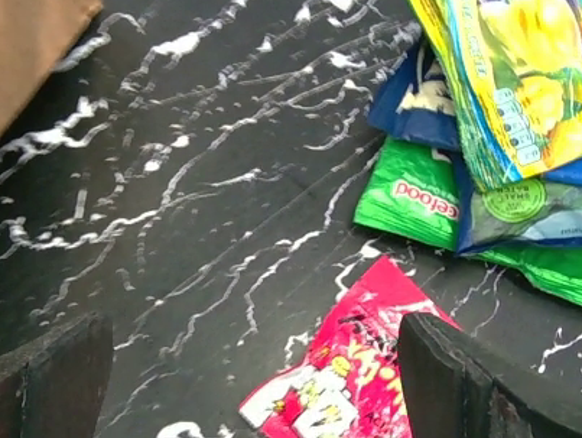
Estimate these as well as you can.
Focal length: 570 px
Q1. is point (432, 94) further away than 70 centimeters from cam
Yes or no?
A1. No.

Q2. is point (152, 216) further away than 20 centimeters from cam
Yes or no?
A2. Yes.

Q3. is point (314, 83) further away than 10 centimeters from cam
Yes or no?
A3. Yes.

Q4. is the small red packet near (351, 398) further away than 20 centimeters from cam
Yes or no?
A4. Yes.

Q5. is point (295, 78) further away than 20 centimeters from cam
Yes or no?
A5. Yes.

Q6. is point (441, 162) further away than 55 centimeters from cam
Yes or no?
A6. No.

